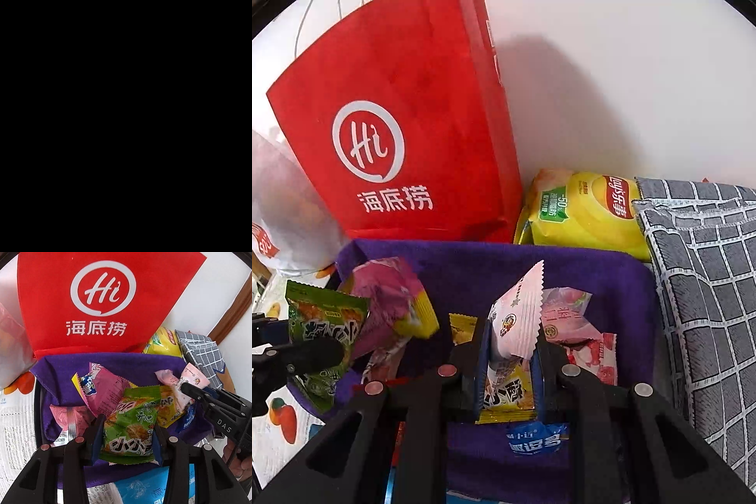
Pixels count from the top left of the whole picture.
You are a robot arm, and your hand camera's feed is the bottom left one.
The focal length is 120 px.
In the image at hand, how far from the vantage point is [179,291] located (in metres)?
0.13

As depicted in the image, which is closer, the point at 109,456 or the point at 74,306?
the point at 109,456

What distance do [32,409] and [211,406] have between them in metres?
0.26

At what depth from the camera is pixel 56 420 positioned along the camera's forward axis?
133mm

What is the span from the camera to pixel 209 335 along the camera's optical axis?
477 millimetres

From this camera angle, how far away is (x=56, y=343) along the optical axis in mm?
167

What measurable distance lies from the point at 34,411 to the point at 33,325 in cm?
12.4

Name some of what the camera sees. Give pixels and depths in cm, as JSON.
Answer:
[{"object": "pink packet", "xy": [107, 392], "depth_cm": 13.9}, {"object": "purple-lined basket", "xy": [113, 362], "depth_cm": 23.1}, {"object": "green snack packet", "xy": [131, 426], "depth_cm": 9.4}, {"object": "blue pack", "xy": [153, 486], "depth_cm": 9.6}, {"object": "red paper bag", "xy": [99, 300], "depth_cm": 13.0}]

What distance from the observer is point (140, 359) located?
24.8 centimetres

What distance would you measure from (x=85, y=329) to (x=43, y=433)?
0.541ft

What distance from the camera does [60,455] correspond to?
0.06m

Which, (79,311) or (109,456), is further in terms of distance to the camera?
(79,311)

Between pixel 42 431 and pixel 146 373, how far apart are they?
0.744 ft

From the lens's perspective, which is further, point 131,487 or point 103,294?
point 103,294

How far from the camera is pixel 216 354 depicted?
1.162 ft

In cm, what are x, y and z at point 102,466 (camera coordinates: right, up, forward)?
(-3.5, -13.0, 13.9)

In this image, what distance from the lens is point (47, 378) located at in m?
0.16

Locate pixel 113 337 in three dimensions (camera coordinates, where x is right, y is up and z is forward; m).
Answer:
(-0.020, 0.070, 0.194)
